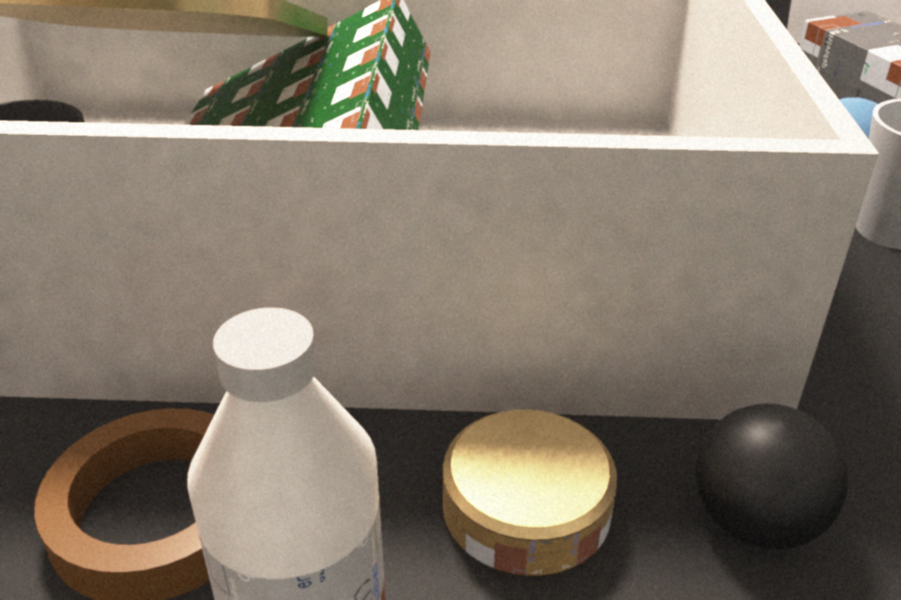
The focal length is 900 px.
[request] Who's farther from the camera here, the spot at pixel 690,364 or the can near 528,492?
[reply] spot at pixel 690,364
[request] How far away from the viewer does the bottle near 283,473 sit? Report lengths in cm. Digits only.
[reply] 27.8
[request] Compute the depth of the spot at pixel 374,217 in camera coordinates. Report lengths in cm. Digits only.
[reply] 44.3
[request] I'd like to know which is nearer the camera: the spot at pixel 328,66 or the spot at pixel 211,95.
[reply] spot at pixel 328,66
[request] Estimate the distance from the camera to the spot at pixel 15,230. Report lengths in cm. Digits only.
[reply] 45.6
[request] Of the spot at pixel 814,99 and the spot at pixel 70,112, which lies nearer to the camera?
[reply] spot at pixel 814,99
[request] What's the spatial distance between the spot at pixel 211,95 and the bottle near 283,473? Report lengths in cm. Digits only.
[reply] 52.7
